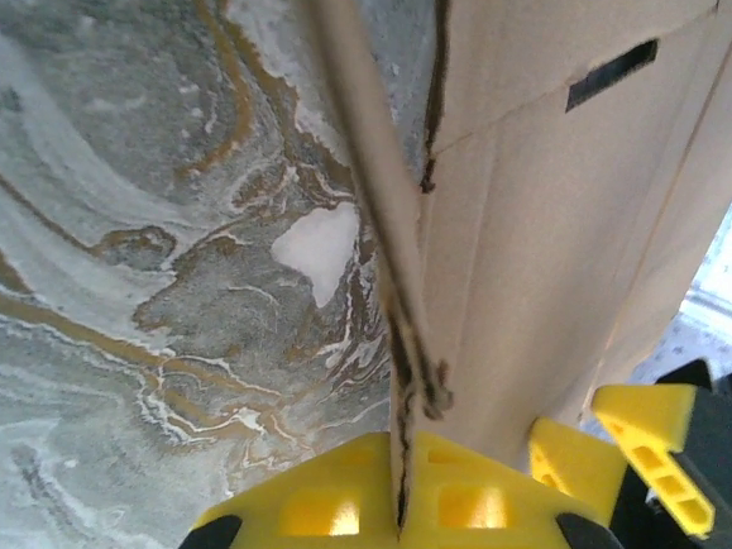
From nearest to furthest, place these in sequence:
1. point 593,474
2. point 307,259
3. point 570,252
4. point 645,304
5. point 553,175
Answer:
1. point 307,259
2. point 553,175
3. point 570,252
4. point 593,474
5. point 645,304

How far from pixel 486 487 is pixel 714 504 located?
16.8 centimetres

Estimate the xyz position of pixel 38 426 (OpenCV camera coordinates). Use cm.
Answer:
(-4.4, 2.1, 6.8)

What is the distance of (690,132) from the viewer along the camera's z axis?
0.730 feet

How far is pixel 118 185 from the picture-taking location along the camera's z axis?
0.203 ft

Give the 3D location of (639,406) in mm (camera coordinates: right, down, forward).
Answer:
(115, 55, 202)

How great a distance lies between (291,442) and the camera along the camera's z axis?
113mm

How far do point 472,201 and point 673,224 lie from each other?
230 mm

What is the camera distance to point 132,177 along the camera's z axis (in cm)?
6.3

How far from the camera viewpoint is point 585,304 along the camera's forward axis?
0.226m

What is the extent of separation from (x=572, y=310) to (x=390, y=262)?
0.141 m

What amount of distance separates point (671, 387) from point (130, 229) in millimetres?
217

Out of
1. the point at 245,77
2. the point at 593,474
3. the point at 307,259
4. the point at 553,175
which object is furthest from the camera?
the point at 593,474

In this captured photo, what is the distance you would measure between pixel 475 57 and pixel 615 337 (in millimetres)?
270

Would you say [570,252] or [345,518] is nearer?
[345,518]

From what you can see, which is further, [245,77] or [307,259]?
[307,259]

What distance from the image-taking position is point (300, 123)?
77 mm

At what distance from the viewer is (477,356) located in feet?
0.520

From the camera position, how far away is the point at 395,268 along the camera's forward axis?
0.344ft

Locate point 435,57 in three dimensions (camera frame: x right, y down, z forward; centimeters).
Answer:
(1.3, -4.0, 9.1)

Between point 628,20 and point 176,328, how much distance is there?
13.5 cm

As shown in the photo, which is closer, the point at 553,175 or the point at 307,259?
the point at 307,259

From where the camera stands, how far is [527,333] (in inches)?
7.32
